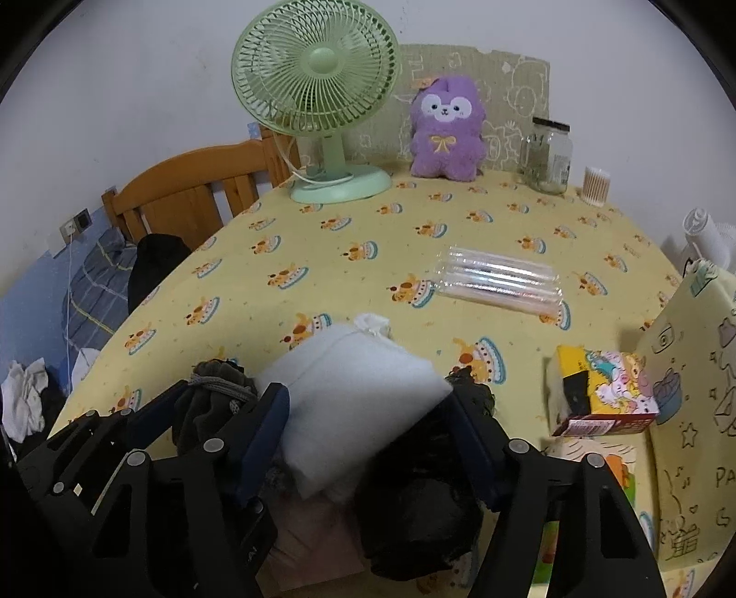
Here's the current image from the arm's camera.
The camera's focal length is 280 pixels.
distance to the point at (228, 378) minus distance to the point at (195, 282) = -13.4 cm
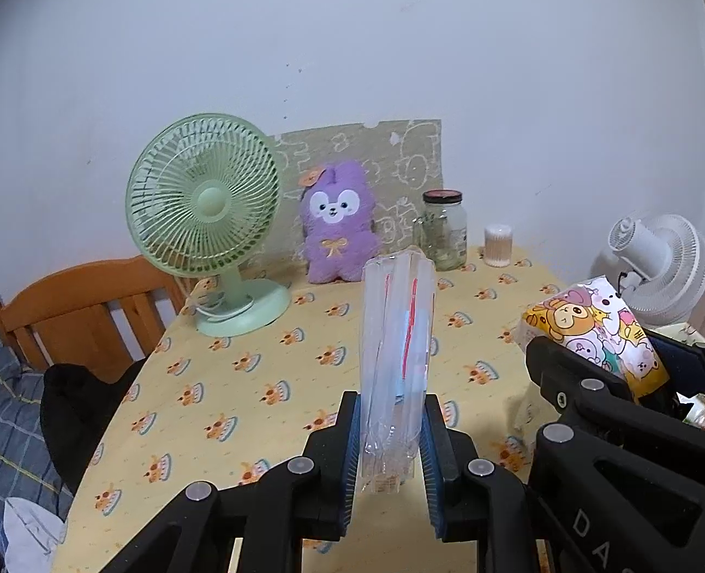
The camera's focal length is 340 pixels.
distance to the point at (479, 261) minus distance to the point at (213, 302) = 8.5 cm
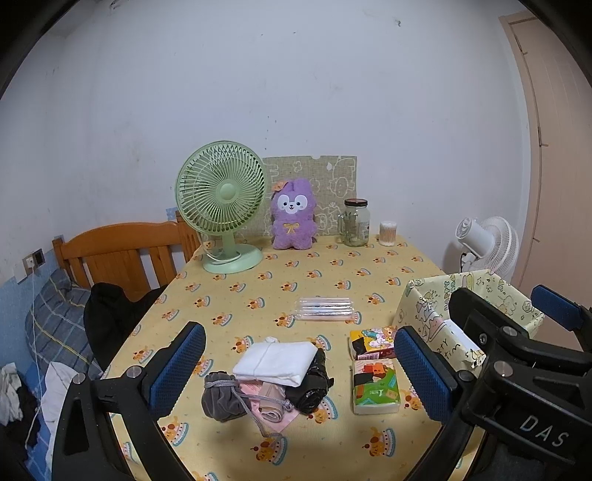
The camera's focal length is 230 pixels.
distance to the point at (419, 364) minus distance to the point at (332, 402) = -15.7 cm
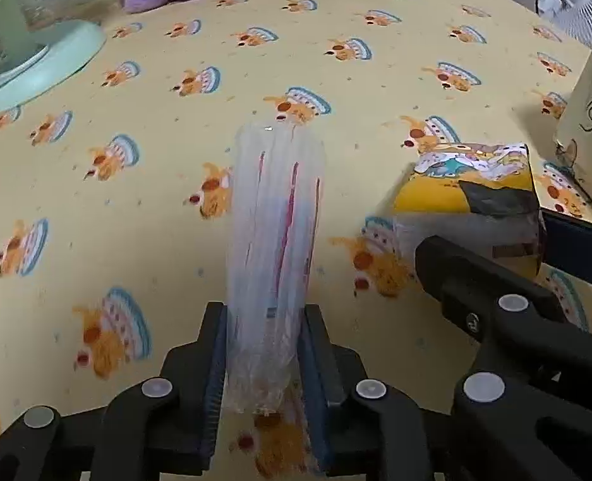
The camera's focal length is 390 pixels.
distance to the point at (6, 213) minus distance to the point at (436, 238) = 7.5 cm
